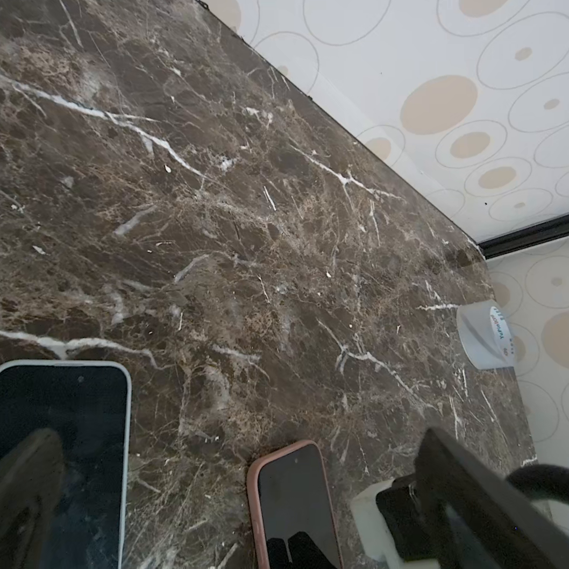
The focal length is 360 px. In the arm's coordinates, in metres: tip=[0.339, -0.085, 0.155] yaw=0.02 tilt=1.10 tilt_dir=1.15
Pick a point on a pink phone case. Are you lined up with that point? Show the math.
Pink phone case: at (306, 442)
Spot straight below the gripper: (71, 445)
Gap right in the image: about 0.182 m
Gap up in the image: about 0.000 m
Image right, in the arm's axes = (cos(yaw), sin(yaw)) = (cos(0.02), sin(0.02)) = (1.000, 0.020)
Image up, in the arm's axes = (-sin(yaw), cos(yaw)) = (-0.020, 1.000)
Move = gap right * image right + gap up * image up = 0.182 * (1.000, 0.020) + 0.000 * (-0.020, 1.000) = (0.182, 0.004) m
New position = tip + move = (0.339, -0.085) + (0.182, 0.004) = (0.521, -0.081) m
Length of the move = sqrt(0.182^2 + 0.004^2) = 0.182 m
Lined up (within 0.02 m)? 0.182 >= 0.02, so no
